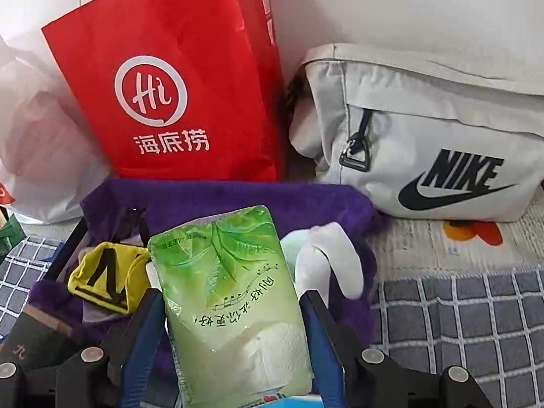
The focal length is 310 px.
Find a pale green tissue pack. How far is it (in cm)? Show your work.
Position in the image: (231, 304)
Edge pixels: (168, 328), (297, 298)
Apparent size = √((297 - 168)² + (328 - 298)²) = 132 px
Physical size ≈ 4.9 cm
Depth = focal length · physical size / apparent size = 310 · 4.9 / 132 = 11.5 cm
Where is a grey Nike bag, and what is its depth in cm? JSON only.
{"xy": [435, 139], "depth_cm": 23.0}
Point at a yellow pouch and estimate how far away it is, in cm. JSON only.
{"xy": [111, 278], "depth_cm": 30.1}
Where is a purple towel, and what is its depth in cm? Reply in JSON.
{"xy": [297, 206], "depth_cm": 32.1}
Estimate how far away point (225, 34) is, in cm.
23.1
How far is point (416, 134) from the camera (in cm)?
23.7
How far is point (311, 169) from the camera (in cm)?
37.9
